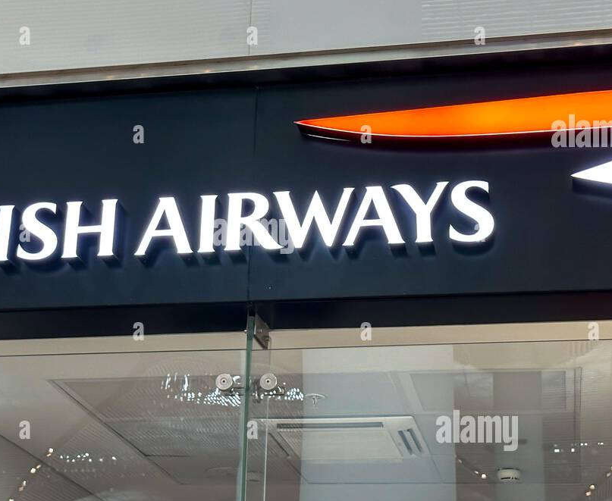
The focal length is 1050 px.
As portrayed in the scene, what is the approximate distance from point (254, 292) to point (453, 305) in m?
0.75

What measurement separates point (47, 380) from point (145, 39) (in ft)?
5.02

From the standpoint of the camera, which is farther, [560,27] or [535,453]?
[560,27]

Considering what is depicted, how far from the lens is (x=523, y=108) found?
4149mm

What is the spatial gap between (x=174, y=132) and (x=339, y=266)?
3.12 ft

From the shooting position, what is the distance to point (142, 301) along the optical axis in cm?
403

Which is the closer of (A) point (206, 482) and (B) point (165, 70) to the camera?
(A) point (206, 482)

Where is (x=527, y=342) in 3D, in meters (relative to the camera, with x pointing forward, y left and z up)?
(3.65, -0.76, -0.32)

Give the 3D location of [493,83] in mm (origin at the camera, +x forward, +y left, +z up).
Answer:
(4263, -751, 670)

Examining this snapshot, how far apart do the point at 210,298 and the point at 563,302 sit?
1311 millimetres

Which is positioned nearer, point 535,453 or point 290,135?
point 535,453

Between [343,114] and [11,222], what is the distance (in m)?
1.43

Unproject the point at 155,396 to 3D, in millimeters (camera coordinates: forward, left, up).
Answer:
(3804, 553, -534)

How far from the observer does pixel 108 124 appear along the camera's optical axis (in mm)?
4434

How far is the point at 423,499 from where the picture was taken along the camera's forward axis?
3461mm

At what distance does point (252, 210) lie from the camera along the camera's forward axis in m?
4.12

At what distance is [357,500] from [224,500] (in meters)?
0.47

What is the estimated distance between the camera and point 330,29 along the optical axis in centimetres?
436

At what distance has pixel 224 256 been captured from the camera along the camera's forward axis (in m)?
4.06

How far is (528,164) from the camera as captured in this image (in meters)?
4.06

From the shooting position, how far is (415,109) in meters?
4.23
